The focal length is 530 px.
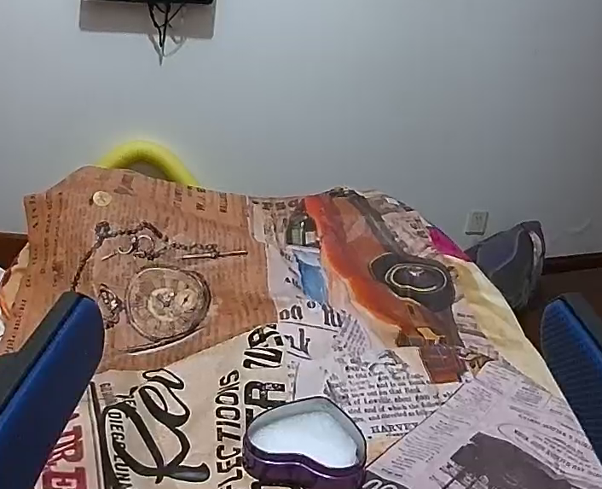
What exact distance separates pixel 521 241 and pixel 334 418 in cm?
146.7

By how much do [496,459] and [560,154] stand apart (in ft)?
5.857

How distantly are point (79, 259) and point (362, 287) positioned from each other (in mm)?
455

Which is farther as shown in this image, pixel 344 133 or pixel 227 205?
pixel 344 133

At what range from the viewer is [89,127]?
4.900 feet

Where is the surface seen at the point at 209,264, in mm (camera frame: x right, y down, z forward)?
(-142, 32, 809)

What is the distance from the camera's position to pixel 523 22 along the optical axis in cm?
162.4

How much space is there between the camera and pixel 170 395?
1.692 ft

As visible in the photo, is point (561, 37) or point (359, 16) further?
point (561, 37)

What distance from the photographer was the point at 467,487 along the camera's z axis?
15.73 inches

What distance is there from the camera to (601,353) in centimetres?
8.8

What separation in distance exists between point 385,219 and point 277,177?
0.746m

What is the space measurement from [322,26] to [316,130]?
13.08 inches

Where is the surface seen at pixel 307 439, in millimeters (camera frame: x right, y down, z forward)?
(4, 172, 439)

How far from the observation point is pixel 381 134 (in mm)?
1695

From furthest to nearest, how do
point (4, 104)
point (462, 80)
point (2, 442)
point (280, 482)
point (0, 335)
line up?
point (462, 80)
point (4, 104)
point (0, 335)
point (280, 482)
point (2, 442)

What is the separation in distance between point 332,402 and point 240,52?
4.157ft

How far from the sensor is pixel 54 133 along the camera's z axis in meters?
1.475

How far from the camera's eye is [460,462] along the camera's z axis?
427 millimetres

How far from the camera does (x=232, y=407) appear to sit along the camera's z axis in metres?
0.485

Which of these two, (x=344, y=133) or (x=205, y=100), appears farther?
(x=344, y=133)

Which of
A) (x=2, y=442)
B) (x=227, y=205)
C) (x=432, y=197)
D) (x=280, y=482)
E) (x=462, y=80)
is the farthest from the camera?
(x=432, y=197)

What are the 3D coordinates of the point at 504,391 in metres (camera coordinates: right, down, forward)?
(0.216, 0.167, 0.528)
